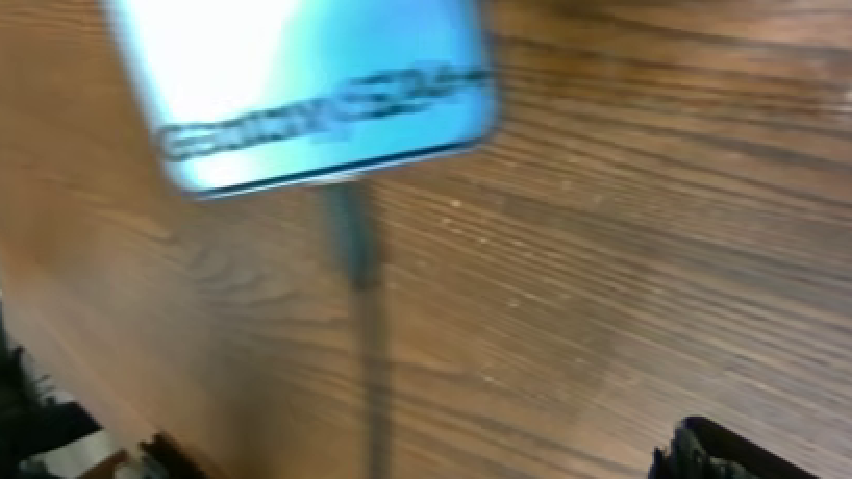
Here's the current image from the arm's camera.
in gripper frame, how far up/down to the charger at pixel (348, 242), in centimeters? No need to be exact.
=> Down: 9 cm.
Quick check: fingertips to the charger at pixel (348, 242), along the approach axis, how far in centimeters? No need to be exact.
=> 24 cm.
